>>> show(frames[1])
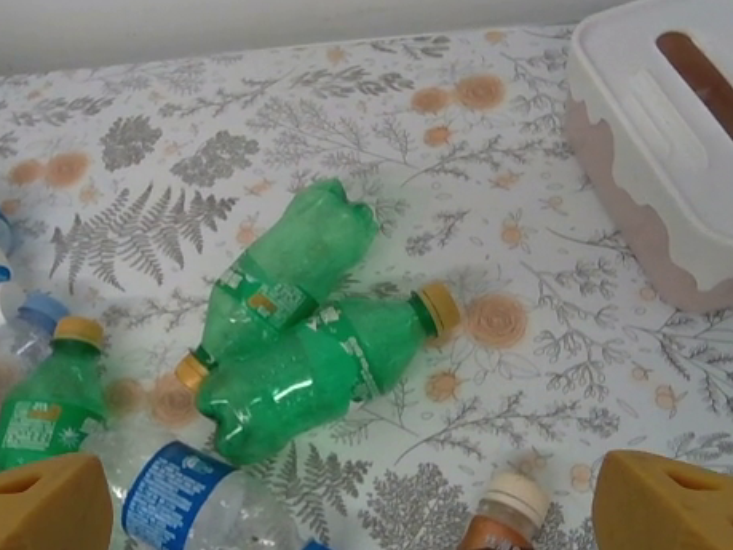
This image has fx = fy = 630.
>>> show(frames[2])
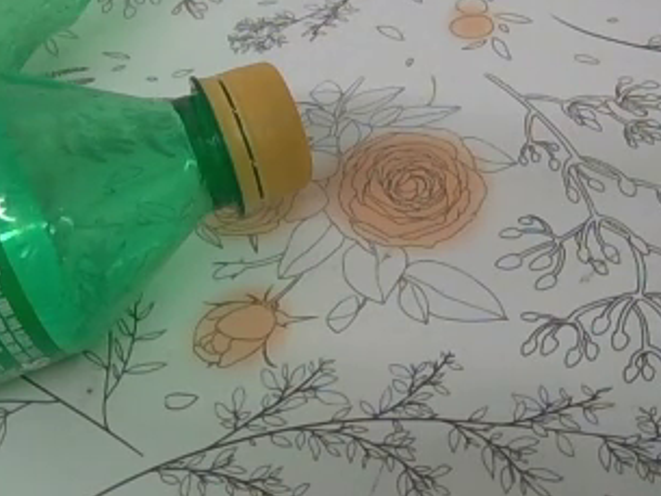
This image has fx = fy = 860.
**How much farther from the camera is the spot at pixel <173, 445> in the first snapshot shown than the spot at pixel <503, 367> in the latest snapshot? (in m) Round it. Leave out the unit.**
0.17

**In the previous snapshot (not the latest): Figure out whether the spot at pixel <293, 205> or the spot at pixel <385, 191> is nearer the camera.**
spot at pixel <293, 205>

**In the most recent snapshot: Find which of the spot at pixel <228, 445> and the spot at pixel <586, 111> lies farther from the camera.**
spot at pixel <586, 111>

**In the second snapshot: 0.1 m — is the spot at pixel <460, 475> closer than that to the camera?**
no

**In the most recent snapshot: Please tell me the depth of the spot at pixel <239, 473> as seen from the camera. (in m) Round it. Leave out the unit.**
0.18

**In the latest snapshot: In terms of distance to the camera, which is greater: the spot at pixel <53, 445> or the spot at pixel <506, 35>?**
spot at pixel <506, 35>

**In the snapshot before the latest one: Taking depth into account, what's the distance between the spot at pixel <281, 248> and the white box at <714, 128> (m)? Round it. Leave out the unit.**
0.26

